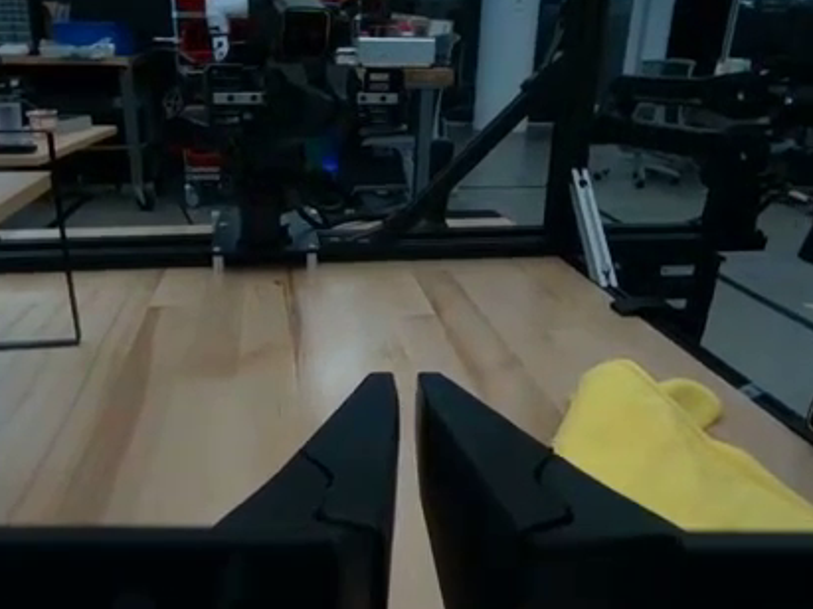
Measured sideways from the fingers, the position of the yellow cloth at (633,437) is fifteen centimetres right.
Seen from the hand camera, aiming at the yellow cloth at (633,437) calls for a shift down.
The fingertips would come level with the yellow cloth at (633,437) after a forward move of twenty-two centimetres.
